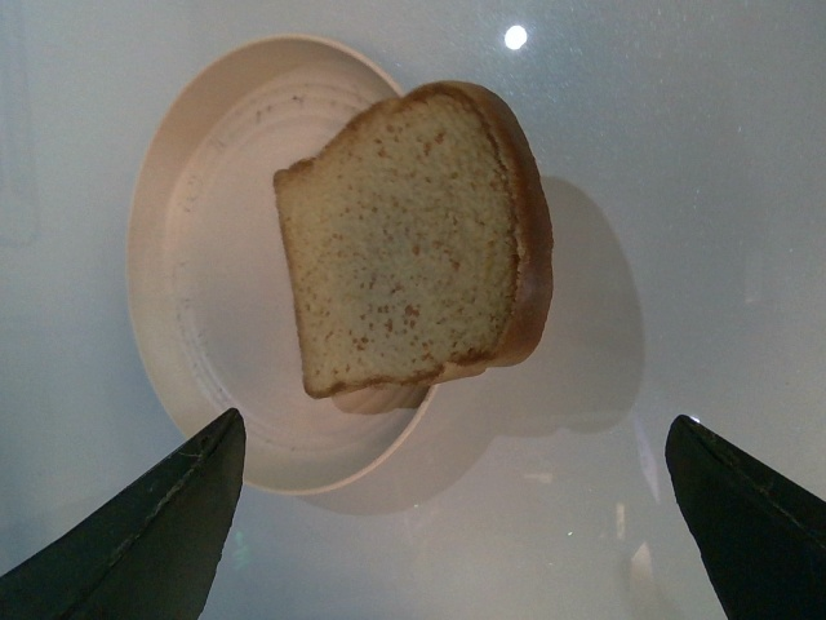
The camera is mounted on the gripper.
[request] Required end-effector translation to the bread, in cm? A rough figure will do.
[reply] 1 cm to the left, 1 cm up and 10 cm forward.
